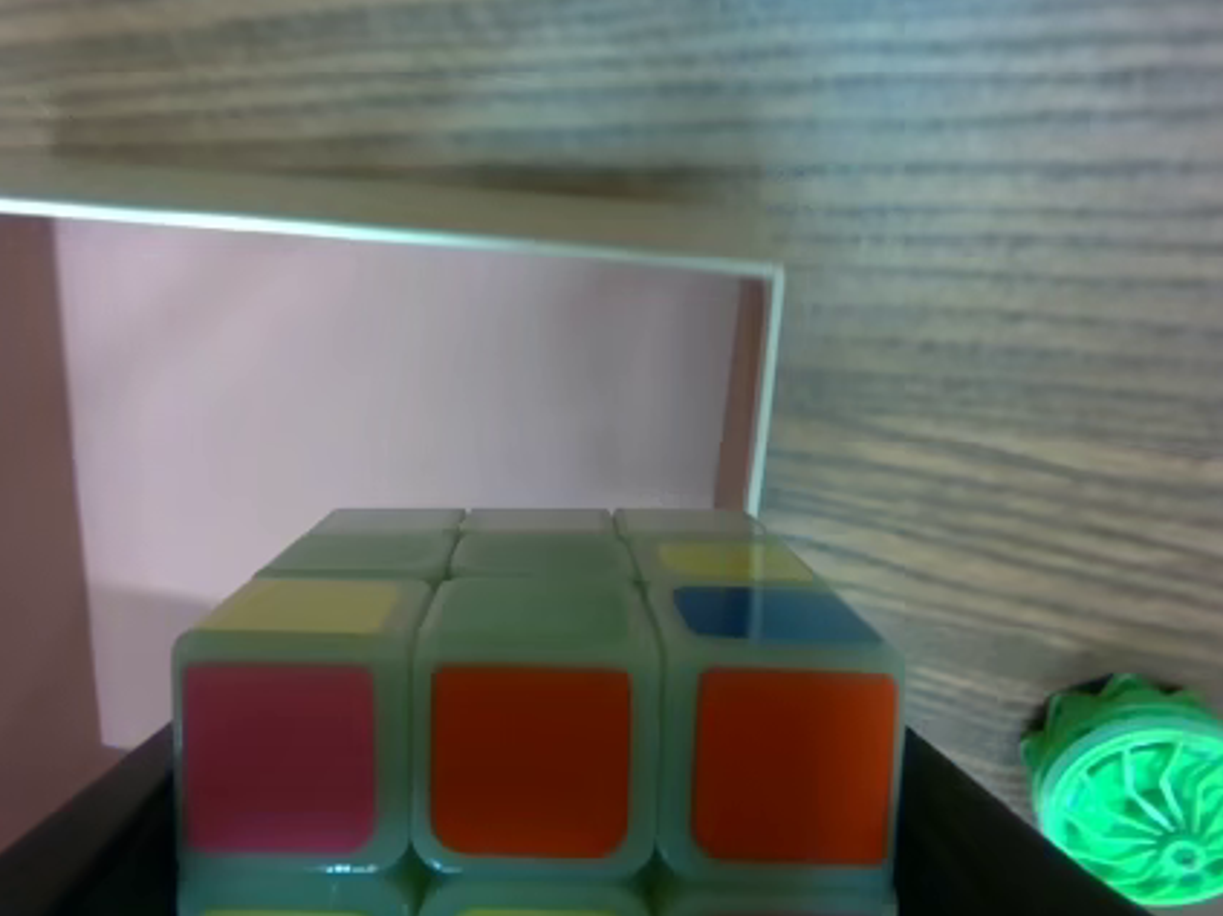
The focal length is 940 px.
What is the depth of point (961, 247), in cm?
21.6
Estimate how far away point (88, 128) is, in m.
0.247
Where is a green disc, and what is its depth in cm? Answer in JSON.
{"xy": [1155, 793], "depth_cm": 22.0}
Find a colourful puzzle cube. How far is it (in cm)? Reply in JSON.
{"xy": [782, 671], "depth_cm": 6.8}
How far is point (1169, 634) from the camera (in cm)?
23.2
